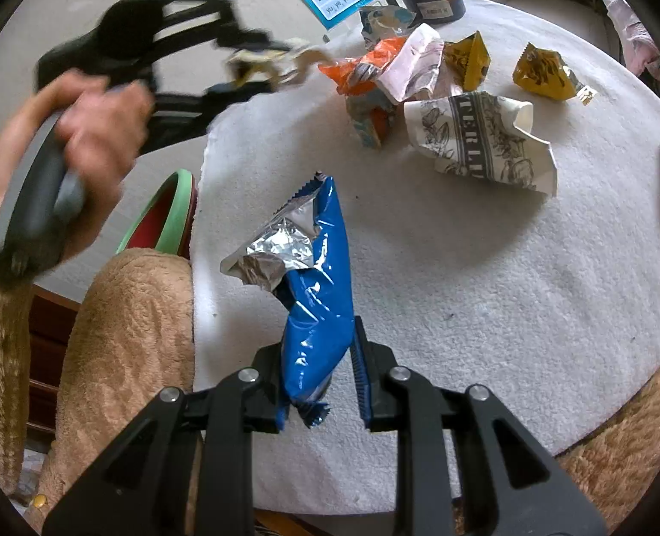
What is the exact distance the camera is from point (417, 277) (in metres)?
0.15

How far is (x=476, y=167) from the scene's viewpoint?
0.12 meters

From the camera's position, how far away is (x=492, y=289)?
122 mm

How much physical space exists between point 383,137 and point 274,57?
4.25 inches

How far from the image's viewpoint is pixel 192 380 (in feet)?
0.68

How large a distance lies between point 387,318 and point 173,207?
31.0 cm

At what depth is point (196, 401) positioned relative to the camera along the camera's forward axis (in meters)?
0.07

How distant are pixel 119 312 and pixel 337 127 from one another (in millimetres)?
272

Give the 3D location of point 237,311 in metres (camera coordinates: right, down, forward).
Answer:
(-0.079, 0.038, 0.214)

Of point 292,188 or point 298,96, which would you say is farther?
point 298,96

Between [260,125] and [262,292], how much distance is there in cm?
24.7

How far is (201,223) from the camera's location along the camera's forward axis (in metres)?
0.29

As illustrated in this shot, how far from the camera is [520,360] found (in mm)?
102

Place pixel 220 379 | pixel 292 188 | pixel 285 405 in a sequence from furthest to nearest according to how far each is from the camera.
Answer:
pixel 292 188 → pixel 220 379 → pixel 285 405

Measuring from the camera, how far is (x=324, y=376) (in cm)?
8.8

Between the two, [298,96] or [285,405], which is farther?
[298,96]

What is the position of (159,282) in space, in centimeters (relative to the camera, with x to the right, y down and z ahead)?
(-16.3, 1.5, 21.3)

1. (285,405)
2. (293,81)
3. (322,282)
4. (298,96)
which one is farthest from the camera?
(298,96)

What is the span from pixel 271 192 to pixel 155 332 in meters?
0.17

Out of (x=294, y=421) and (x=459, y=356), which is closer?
(x=459, y=356)

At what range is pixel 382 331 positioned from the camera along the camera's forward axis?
0.15 meters

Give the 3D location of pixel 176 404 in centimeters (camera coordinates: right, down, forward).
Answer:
(-4.6, 4.2, 6.1)

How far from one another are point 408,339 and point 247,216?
193mm
